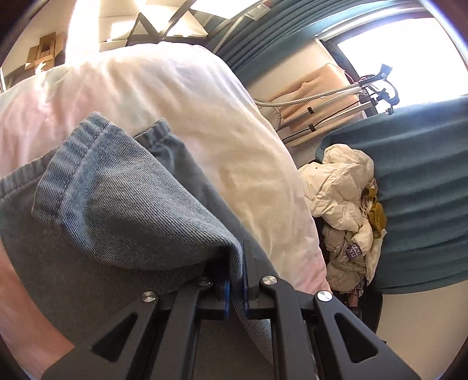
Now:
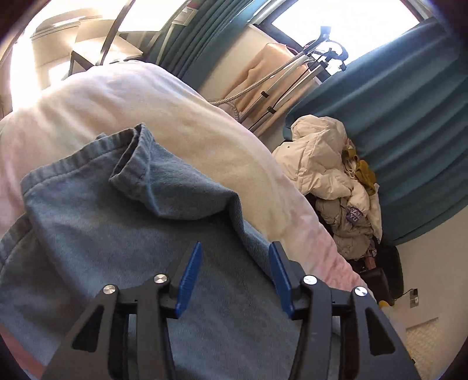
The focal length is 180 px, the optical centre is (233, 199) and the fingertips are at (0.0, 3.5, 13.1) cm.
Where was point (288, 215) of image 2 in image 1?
[294, 232]
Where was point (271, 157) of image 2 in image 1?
[297, 177]
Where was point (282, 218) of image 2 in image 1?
[289, 233]
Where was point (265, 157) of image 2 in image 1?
[293, 176]
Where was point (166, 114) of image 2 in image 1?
[224, 117]
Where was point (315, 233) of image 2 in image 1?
[311, 254]
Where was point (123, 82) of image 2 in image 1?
[192, 72]
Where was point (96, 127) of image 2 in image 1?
[162, 110]
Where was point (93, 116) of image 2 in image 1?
[160, 97]
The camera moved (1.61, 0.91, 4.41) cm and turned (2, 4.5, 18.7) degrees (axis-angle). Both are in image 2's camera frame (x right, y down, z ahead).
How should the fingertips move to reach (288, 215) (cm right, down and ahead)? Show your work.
In image 1: (294, 232)
Lens distortion: small
With the camera's turn undone = (294, 232) rotated by (-2, -4.5, -18.7) degrees = (287, 219)
Parallax in y = 219 − 215 = 4 px, too small to triangulate
Depth by eye ≈ 27.8 cm
Right of the camera ≈ 8.8 cm
Down from the camera ≈ 2.6 cm
Offset = (right, down, depth) − fingertips = (8.8, 2.6, 27.8) − (0.0, 3.5, 13.1) = (8.8, -0.9, 14.7) cm
Between the fingers? no
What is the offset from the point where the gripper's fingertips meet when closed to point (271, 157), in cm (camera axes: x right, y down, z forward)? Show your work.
In image 1: (297, 177)
Lens distortion: small
With the camera's turn undone = (297, 177) rotated by (-2, -4.5, -18.7) degrees = (272, 167)
Parallax in y = 167 − 157 = 10 px
Pixels from centre = 167 − 199 = -32 px
Depth = (focal length × move down − pixels from centre × move ahead) / parallax = (180 × 0.91 − (-32) × 4.41) / 10 = (163.8 − (-141.12)) / 10 = 304.92 / 10 = 30.5 cm
Right of the camera ≈ 6.6 cm
Down from the camera ≈ -7.3 cm
Offset = (right, down, depth) − fingertips = (6.6, -7.3, 30.5) − (0.0, 3.5, 13.1) = (6.6, -10.8, 17.4) cm
Between the fingers? no
